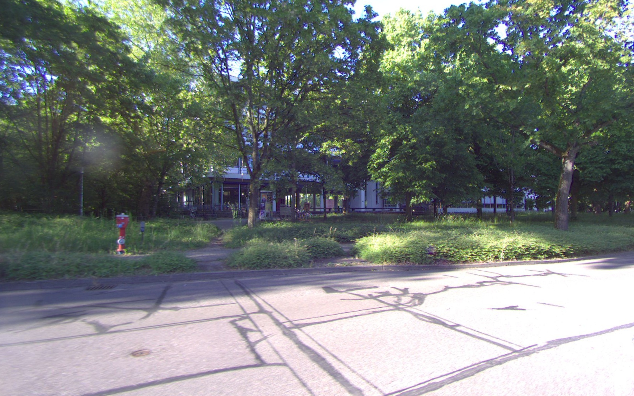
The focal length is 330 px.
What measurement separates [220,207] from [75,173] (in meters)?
23.8

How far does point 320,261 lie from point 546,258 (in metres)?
7.24

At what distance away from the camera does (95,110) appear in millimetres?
19385

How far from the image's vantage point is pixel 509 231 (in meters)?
11.6

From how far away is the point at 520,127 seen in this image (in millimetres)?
12844

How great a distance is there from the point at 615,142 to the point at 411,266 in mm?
24738

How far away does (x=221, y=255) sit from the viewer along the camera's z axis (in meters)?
10.7

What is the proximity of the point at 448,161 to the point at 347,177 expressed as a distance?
31.9ft

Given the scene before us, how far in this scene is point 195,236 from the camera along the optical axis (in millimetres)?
14012

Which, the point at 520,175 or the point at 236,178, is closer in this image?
the point at 520,175

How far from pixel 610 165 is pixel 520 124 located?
19597 millimetres

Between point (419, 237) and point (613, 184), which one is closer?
point (419, 237)

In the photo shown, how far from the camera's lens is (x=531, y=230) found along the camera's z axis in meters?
11.9

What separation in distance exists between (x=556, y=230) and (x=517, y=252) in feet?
9.15

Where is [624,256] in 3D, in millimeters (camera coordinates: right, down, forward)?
(9951, 1835, 10724)

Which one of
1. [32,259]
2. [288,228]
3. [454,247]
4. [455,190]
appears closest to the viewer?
[32,259]

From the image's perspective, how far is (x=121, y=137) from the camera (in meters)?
21.4

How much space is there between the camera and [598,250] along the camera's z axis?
11919 millimetres

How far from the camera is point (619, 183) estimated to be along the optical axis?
24.9 m

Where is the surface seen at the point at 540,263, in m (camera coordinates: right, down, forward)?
(6.44, 1.83, 9.55)

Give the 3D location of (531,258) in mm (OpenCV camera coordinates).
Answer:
(6669, 1806, 10309)

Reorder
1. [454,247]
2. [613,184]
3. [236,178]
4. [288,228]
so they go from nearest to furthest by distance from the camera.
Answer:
[454,247] < [288,228] < [613,184] < [236,178]

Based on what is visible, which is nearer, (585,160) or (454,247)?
(454,247)
